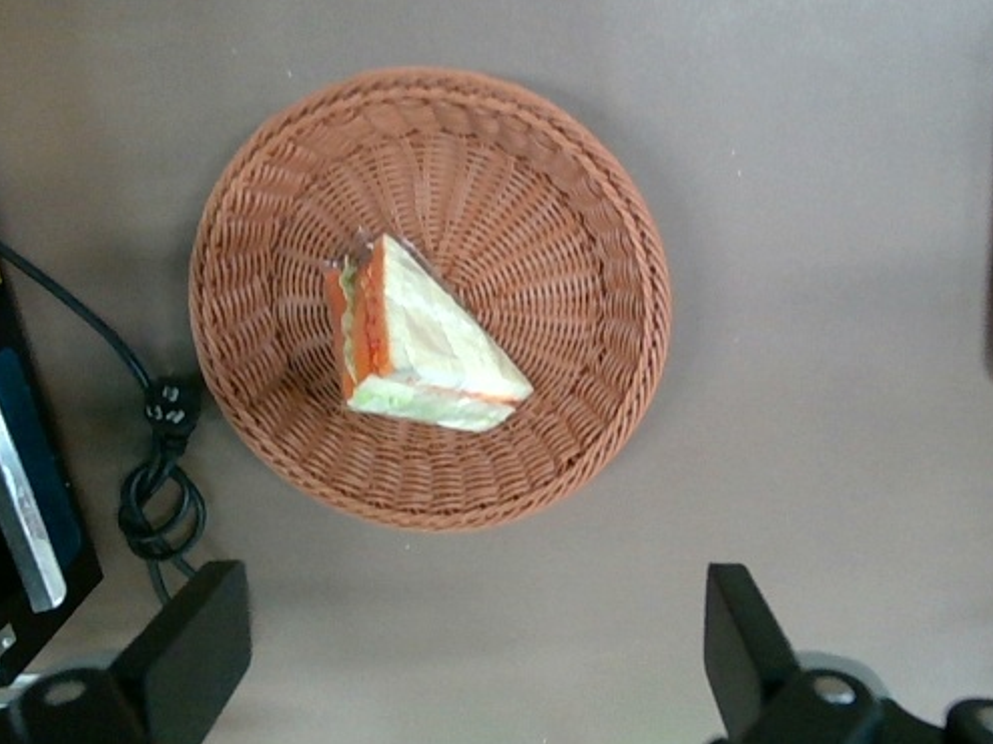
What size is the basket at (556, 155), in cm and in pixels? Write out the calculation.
True size ≈ 29.4 cm
Edge pixels: (189, 298), (671, 298)
Apparent size = 671 - 189 = 482 px
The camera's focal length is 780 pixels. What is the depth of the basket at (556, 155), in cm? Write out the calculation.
Depth = focal length * true size / apparent size = 780 * 29.4 / 482 = 47.6 cm
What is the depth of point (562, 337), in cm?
52.3
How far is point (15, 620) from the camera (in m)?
0.468
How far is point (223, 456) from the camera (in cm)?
55.8
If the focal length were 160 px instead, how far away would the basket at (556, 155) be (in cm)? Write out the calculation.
Depth = focal length * true size / apparent size = 160 * 29.4 / 482 = 9.8 cm
